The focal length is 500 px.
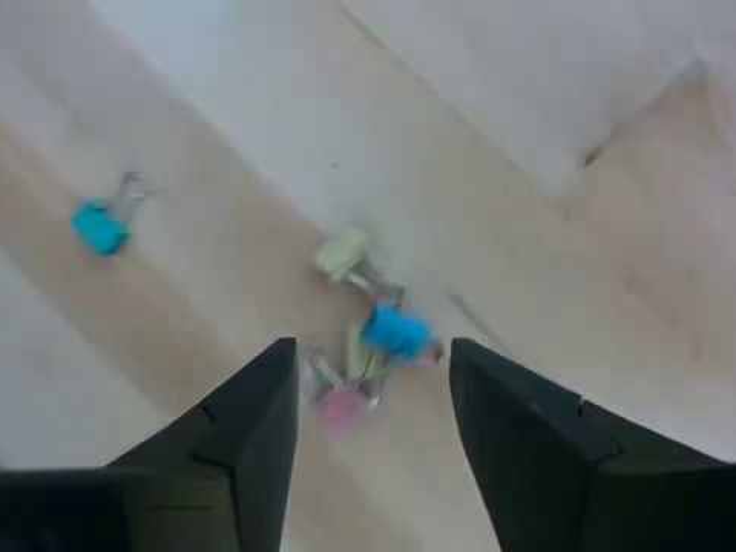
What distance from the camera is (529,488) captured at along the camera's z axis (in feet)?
0.25

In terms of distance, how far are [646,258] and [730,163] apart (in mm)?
27

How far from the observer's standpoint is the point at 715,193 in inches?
4.61

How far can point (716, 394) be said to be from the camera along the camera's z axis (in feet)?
0.40

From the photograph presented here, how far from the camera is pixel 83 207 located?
143 mm

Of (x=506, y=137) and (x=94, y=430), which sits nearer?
(x=506, y=137)

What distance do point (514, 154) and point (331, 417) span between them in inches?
3.32

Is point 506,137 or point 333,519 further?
point 333,519

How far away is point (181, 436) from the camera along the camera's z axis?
0.06 m

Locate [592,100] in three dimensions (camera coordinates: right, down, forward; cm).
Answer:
(5.2, -4.1, 11.9)

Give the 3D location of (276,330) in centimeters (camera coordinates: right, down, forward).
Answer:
(-2.6, 1.5, 14.0)

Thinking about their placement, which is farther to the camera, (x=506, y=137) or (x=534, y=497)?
(x=506, y=137)

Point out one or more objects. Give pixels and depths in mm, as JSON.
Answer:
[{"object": "teal clip", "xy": [94, 227], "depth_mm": 142}]

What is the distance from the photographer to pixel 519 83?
12.1cm

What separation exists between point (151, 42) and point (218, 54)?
21 millimetres

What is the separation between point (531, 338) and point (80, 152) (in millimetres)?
138

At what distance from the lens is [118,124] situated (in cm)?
14.1

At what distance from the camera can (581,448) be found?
65 millimetres
